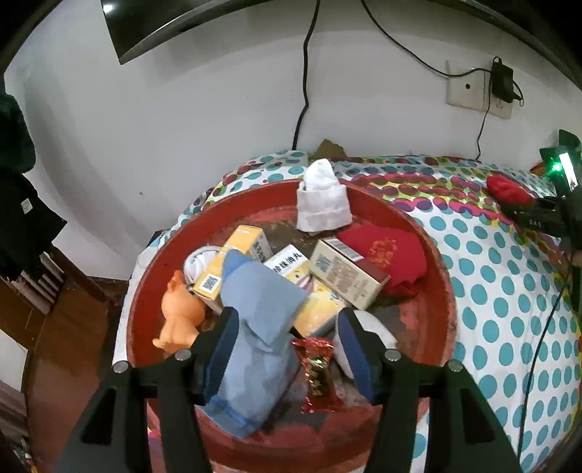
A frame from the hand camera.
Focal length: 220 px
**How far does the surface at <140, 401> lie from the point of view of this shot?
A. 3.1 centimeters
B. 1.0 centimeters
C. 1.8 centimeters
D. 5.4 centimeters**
D.

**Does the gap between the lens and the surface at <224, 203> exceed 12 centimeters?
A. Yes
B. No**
A.

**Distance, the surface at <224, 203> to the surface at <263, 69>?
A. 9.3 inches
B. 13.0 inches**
A.

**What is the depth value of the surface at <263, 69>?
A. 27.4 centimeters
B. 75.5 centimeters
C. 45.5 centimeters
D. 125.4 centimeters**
A.

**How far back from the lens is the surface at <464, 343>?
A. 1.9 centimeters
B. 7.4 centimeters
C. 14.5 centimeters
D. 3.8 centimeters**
C.

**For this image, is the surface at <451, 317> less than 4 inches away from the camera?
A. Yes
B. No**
B.

